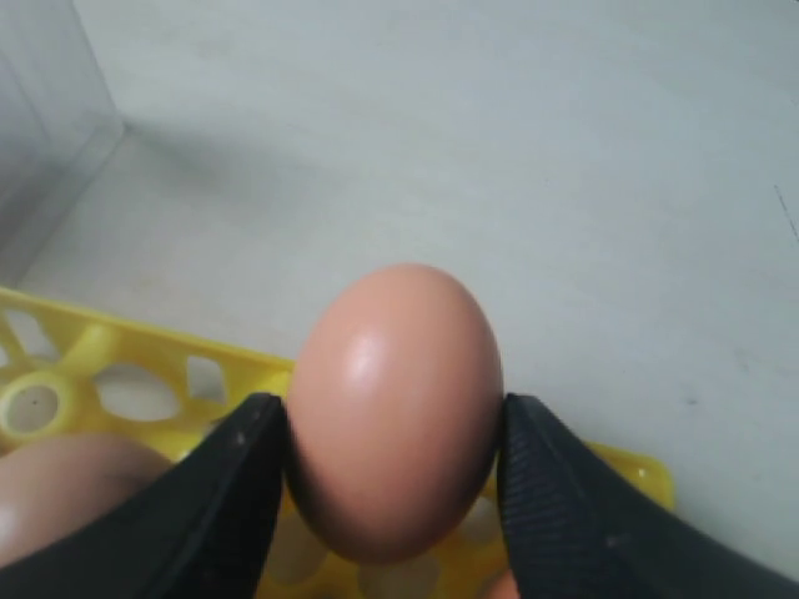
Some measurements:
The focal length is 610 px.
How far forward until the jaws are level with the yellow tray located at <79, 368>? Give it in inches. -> 1.0 in
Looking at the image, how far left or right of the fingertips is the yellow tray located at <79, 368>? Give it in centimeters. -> Left 7.2 cm
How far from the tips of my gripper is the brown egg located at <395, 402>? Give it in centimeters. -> 2.1 cm
